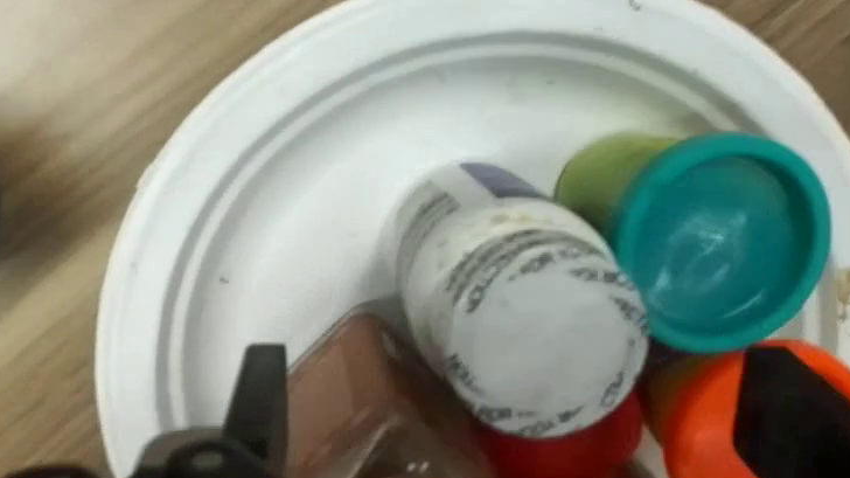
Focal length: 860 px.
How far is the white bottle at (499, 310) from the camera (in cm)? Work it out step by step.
Physical span ≈ 4.1 cm
Edge pixels: (435, 369), (591, 228)
Apparent span = √((591 − 435)² + (369 − 228)²) = 210 px
Distance from the camera = focal length × physical span / apparent span = 860 × 4.1 / 210 = 16.8 cm
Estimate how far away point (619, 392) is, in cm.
16.6
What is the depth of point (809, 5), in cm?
23.5
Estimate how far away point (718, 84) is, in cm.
21.8
